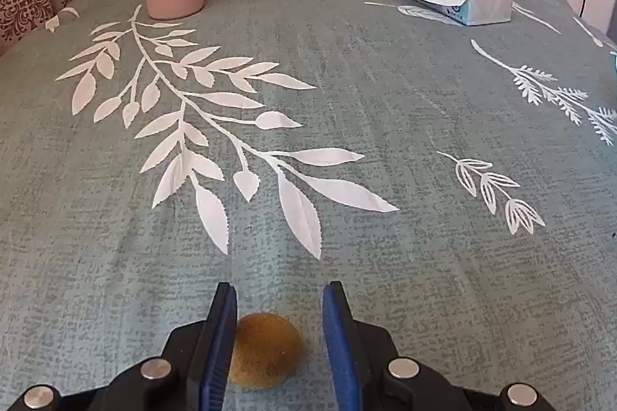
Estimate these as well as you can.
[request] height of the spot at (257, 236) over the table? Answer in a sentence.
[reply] It's 0.0 cm up.
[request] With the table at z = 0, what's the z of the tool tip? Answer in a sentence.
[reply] The drop is 2.7 cm.
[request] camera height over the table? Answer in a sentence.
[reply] It's 14.4 cm up.
